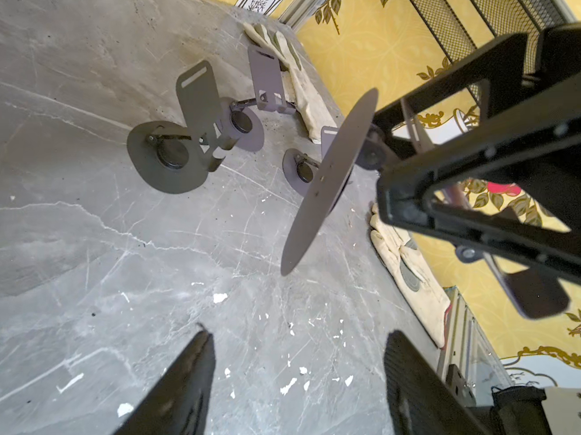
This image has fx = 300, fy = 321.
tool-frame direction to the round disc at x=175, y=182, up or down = Down
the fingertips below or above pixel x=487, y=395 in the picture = Above
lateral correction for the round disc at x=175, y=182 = Left
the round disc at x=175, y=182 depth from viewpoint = 308 millimetres
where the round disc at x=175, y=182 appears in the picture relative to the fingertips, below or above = Above
